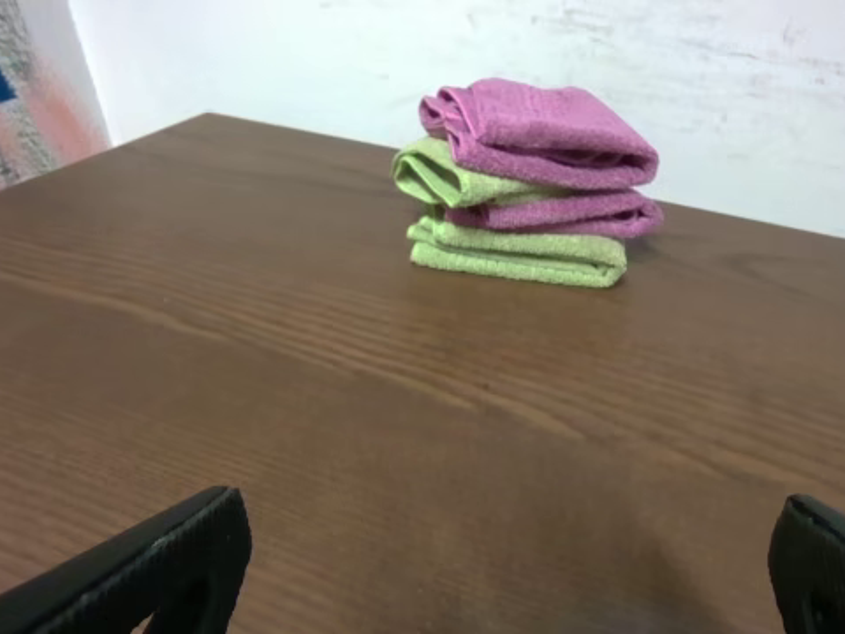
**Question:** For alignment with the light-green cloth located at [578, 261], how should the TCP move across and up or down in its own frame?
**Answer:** You'd move 5.3 centimeters right and 7.8 centimeters down.

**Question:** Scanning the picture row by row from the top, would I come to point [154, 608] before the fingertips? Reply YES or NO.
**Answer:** NO.

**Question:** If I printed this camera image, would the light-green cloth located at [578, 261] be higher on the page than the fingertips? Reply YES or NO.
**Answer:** YES.

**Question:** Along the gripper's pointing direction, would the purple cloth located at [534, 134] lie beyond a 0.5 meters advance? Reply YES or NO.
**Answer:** NO

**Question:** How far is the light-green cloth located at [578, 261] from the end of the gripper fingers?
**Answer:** Estimated at 34.4 centimeters.

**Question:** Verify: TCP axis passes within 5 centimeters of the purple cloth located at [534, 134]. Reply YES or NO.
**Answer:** YES

